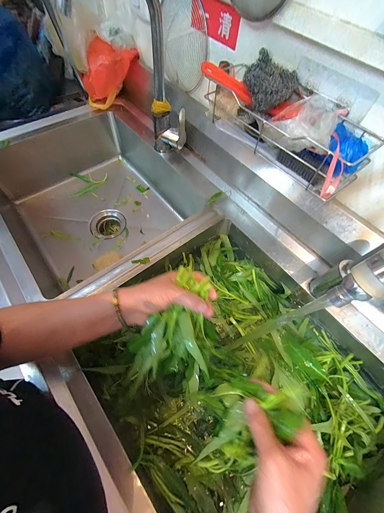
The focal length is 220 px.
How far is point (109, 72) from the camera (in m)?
0.620
